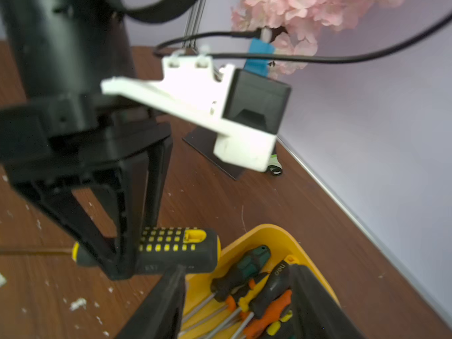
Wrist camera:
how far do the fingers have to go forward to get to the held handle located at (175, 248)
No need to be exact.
~4cm
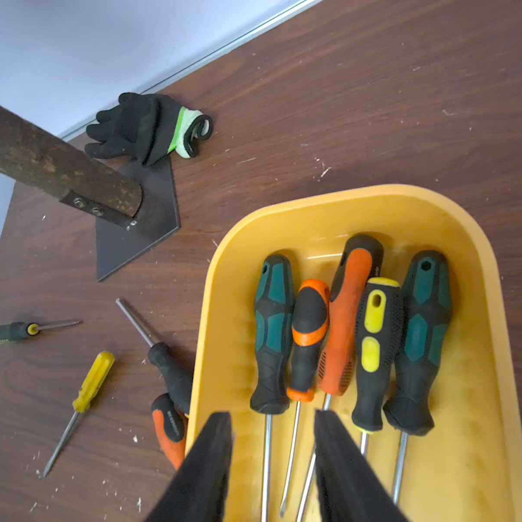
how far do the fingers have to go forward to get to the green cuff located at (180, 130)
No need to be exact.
~32cm
